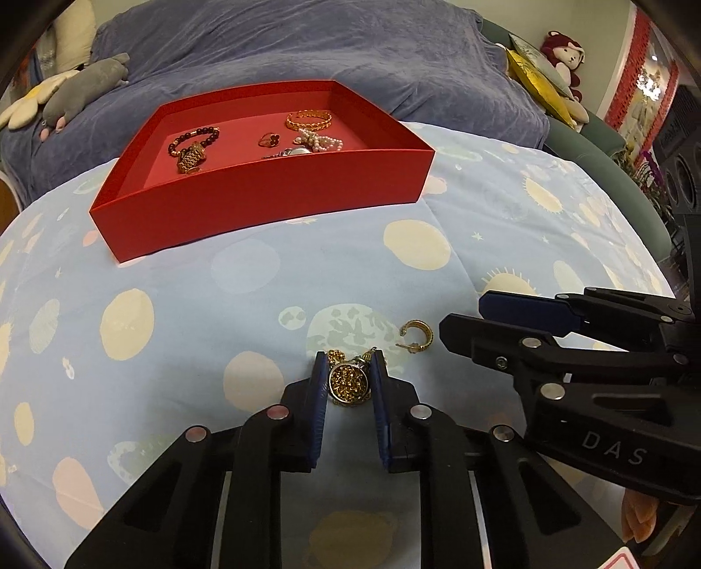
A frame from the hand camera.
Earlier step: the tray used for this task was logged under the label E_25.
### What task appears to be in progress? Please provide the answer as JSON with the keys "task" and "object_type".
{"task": "picking up items from the table, apparently to sort or store them", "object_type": "jewellery"}

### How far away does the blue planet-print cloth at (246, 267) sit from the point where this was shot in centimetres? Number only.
15.3

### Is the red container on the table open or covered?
The red container is open at the top.

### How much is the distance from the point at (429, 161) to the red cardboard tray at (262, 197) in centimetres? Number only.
12.0

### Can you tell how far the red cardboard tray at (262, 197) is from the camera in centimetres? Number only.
15.5

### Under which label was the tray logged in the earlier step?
The tray was logged under the label E_25.

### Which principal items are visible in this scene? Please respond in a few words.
Red box, jewellery, patterned cloth, grippers, draped sofa, plush toys.

